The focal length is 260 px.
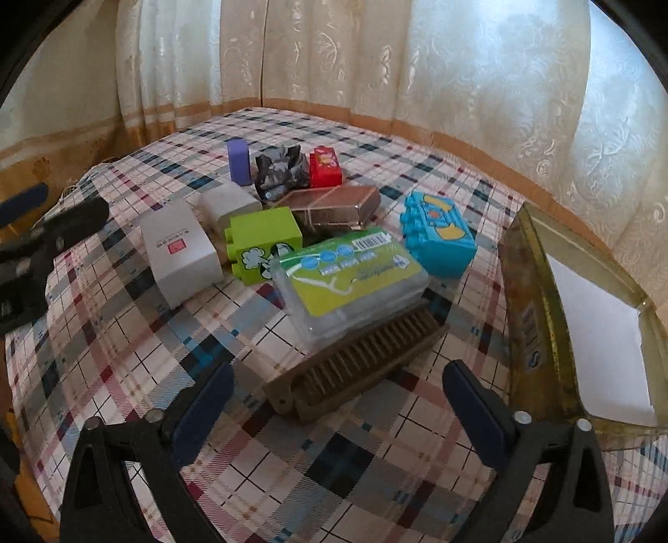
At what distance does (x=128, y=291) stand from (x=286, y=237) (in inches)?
4.76

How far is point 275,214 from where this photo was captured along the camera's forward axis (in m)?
0.149

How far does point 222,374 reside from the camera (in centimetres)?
9.0

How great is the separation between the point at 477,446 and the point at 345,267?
0.104 meters

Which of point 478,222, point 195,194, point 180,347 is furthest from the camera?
point 478,222

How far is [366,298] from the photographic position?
0.408ft

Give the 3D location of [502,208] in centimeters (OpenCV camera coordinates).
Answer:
(21.4, -10.3, 27.1)

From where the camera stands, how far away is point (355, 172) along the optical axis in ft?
0.862

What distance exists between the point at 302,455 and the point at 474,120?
0.448 metres

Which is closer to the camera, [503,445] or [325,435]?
[503,445]

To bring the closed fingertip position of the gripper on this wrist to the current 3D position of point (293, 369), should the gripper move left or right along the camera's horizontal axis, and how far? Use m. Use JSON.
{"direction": "left", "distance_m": 0.020}

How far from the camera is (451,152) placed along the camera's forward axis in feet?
1.119

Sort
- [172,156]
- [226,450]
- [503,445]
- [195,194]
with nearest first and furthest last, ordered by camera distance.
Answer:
1. [503,445]
2. [226,450]
3. [195,194]
4. [172,156]

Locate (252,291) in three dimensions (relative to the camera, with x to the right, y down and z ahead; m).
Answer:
(-0.051, 0.002, 0.150)

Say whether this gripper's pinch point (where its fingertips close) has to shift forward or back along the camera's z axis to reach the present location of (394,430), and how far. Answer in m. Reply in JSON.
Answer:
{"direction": "back", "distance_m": 0.023}

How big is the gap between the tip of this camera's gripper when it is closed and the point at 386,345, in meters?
0.026

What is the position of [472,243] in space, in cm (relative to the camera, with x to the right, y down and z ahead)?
(9.2, -3.0, 15.5)

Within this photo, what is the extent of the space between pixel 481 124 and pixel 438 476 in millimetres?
430

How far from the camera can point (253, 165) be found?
0.256 metres

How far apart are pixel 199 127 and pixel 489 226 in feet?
1.656

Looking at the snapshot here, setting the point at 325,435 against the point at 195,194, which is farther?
the point at 195,194

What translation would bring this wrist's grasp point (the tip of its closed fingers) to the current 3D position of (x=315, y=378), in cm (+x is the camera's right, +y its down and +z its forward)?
(-1.1, 0.3, -2.2)

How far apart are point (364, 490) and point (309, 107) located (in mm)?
550

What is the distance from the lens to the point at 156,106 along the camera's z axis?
559 millimetres

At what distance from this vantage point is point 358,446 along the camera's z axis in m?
0.100

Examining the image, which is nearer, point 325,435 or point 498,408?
point 498,408

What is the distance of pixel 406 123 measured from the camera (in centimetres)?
34.1
